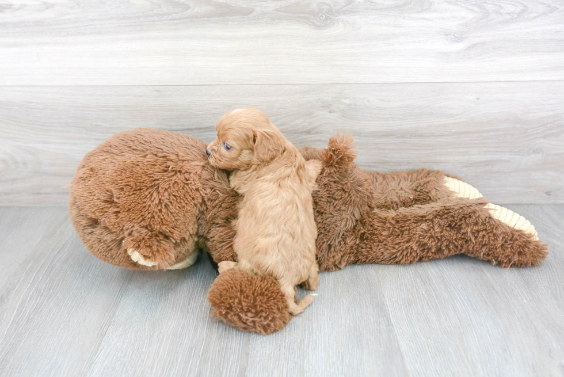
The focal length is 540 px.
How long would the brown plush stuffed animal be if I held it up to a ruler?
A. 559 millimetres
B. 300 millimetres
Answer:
A
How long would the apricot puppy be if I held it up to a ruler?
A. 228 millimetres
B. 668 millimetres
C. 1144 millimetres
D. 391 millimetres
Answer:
A
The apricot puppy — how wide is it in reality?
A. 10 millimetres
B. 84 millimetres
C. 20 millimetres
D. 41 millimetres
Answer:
B
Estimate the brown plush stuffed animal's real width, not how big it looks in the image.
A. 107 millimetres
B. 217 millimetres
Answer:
B
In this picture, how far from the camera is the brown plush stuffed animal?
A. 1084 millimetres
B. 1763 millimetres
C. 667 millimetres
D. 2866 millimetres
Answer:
C
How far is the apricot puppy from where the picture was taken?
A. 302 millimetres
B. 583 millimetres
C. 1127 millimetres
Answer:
B
